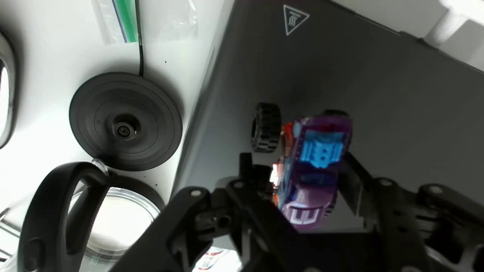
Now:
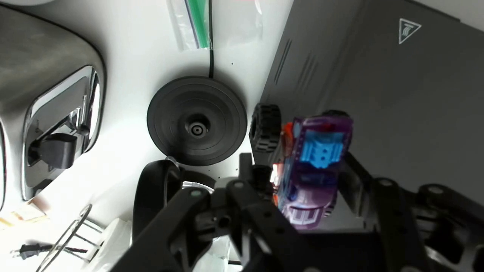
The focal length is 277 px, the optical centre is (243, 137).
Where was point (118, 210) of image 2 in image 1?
hidden
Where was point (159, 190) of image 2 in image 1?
[61, 196]
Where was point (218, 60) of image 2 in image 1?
[149, 57]
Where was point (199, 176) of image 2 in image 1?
[133, 182]
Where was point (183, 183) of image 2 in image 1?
[110, 188]
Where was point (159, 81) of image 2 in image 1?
[82, 77]
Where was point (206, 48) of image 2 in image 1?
[135, 43]
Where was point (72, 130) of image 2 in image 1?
out of view
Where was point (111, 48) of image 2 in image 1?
[26, 36]
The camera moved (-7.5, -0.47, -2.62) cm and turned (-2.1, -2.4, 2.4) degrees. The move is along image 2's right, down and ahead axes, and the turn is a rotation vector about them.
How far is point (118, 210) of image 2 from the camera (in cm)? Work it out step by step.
Same point in image 1: hidden, so can't triangulate
Estimated depth ≈ 47.6 cm
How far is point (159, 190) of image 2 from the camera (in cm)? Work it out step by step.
Same point in image 1: (61, 196)
Lens distortion: small
With the camera's turn undone = (61, 196) rotated by (2.1, 2.4, -2.4) degrees = (81, 191)
Disparity in x = 81 − 159 = -78 px
Pixels from centre = 81 − 243 = -162 px
Depth = (focal length × move right − pixels from centre × move ahead) ÷ disparity = (277 × (-7.5) − (-162) × (-2.62)) ÷ (-78) = (-2077.5 − 424.44) ÷ (-78) = -2501.94 ÷ (-78) = 32.1 cm
